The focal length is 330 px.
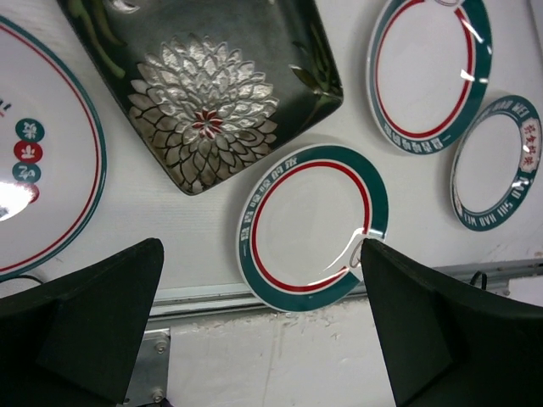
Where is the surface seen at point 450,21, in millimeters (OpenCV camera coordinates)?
(213, -225, 395)

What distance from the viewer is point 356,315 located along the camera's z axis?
0.46 m

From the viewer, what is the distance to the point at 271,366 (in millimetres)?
414

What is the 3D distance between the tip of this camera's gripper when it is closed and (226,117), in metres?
0.19

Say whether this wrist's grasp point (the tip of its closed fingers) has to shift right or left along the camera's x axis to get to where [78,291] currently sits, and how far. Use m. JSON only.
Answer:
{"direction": "left", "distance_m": 0.045}

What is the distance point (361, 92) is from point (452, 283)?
0.32 m

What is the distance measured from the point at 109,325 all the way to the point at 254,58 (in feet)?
0.89

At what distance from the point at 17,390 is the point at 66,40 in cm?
26.3

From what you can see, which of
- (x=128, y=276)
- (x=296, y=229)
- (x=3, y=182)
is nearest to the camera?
(x=128, y=276)

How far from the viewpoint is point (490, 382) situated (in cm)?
6.5

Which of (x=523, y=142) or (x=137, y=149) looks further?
(x=523, y=142)

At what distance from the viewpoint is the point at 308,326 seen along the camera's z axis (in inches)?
16.66

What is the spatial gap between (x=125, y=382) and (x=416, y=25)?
435mm

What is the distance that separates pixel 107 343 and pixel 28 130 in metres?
0.22

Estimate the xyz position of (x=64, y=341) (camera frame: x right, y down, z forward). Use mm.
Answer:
(-51, 33, 80)

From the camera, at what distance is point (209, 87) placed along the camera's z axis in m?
0.30

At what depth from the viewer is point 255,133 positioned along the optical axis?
0.32 metres

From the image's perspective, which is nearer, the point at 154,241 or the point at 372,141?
the point at 154,241

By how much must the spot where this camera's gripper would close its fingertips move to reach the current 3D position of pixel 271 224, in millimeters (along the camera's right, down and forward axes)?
(4, 2, 216)

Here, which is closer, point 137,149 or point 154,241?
point 154,241

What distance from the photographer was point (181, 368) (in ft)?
1.18

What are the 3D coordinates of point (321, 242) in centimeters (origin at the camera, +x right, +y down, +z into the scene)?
(5.8, 4.1, 40.1)

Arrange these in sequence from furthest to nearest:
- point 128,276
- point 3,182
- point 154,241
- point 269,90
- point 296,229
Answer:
1. point 296,229
2. point 269,90
3. point 3,182
4. point 154,241
5. point 128,276

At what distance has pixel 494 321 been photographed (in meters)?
0.06

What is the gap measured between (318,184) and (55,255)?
26.3 cm

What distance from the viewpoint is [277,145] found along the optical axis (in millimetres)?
324

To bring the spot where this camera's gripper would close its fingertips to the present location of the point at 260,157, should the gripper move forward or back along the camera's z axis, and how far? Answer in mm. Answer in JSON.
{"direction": "forward", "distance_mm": 169}
